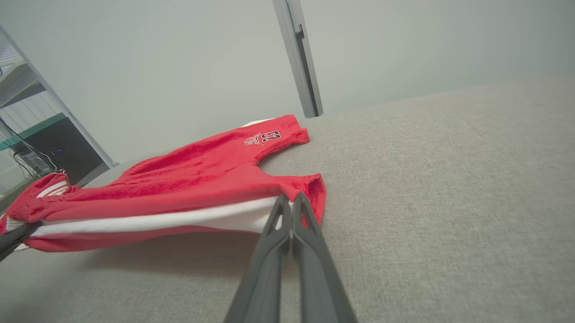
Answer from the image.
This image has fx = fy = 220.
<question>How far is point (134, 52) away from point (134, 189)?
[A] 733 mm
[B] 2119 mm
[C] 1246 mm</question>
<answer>[A]</answer>
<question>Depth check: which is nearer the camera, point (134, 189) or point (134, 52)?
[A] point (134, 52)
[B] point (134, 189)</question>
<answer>[B]</answer>
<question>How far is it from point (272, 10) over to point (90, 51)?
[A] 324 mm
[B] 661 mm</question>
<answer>[B]</answer>
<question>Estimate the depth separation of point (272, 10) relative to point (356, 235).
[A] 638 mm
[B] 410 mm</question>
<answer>[B]</answer>
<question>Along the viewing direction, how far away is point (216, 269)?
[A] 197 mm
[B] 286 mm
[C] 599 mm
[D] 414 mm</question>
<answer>[A]</answer>
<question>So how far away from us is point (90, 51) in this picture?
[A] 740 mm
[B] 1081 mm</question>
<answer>[A]</answer>
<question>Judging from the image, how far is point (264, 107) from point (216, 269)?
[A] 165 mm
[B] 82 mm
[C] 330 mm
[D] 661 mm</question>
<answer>[D]</answer>
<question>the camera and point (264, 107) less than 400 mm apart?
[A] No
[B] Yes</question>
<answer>[A]</answer>
